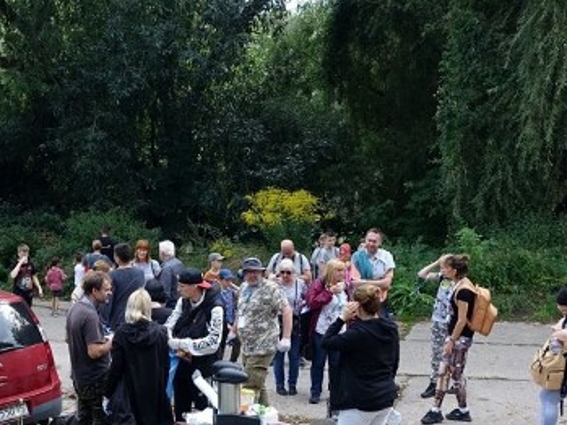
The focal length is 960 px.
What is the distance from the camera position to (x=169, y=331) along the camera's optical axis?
8.93m

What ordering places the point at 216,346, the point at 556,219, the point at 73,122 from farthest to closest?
the point at 73,122
the point at 556,219
the point at 216,346

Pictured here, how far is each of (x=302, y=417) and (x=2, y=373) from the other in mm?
3463

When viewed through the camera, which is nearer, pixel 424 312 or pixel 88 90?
pixel 424 312

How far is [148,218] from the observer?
22.8 metres

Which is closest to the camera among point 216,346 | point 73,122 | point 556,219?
point 216,346

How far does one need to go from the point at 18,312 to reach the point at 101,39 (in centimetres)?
1342

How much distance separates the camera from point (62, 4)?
21.7m

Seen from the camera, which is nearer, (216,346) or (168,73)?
(216,346)

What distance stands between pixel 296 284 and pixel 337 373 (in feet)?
13.8

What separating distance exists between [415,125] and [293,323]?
44.1 feet

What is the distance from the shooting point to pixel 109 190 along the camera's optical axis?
22084 mm

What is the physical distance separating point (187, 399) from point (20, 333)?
5.89ft

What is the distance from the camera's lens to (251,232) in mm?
22043

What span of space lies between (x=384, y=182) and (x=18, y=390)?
15907mm

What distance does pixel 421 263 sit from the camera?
18541 mm

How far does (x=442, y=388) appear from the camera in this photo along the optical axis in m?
10.3

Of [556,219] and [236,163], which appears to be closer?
[556,219]

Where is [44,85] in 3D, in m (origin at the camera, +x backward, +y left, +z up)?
(-21.75, 5.46, 2.93)

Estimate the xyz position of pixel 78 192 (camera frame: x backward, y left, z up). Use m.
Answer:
(-22.50, 4.85, 0.49)

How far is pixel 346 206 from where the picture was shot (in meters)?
23.8

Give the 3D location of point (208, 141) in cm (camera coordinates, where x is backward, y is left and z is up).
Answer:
(-2326, 182, 170)

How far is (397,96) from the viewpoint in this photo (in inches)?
955
